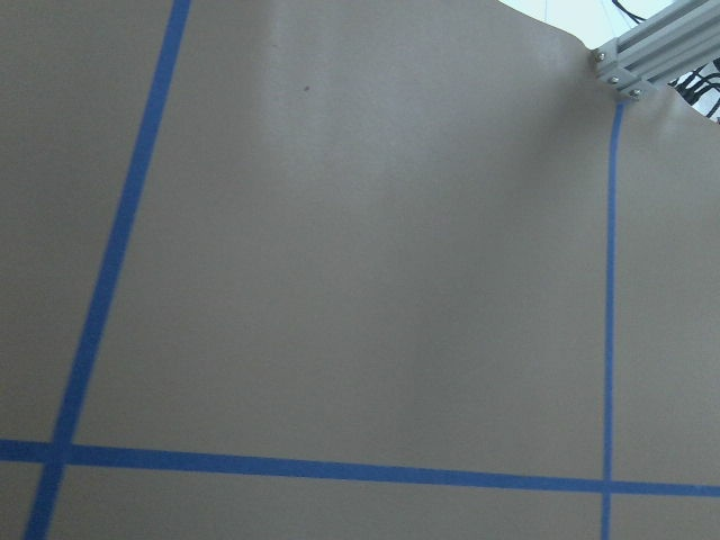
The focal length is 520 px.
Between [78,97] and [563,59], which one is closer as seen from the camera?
[78,97]

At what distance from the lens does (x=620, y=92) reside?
510mm

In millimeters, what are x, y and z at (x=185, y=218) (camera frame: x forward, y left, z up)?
(307, 103, 31)

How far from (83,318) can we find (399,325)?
0.194 meters

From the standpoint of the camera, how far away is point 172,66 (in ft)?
1.042

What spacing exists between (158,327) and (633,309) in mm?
405

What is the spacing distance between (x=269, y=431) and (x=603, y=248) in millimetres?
336

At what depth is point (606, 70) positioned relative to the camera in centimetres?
49.0

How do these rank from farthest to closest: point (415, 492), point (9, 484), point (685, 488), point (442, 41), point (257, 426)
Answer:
point (685, 488)
point (442, 41)
point (415, 492)
point (257, 426)
point (9, 484)

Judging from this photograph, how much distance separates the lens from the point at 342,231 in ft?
1.157

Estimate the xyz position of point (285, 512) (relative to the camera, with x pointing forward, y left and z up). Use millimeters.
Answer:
(307, 44, -141)

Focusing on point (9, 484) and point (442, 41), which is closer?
point (9, 484)

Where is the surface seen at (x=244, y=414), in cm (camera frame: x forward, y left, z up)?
(30.5, 6.7, -8.3)

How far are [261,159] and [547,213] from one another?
0.249 m

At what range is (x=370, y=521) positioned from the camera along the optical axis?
1.082 feet

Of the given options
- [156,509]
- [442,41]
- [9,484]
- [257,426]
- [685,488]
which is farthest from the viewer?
[685,488]

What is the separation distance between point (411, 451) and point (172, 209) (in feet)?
0.714

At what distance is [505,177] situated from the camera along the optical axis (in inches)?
16.84

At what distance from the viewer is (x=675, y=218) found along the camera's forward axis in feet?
1.720

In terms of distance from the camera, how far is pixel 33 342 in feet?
0.865

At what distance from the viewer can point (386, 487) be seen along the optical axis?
338 millimetres

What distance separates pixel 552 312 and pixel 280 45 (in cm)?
29.2
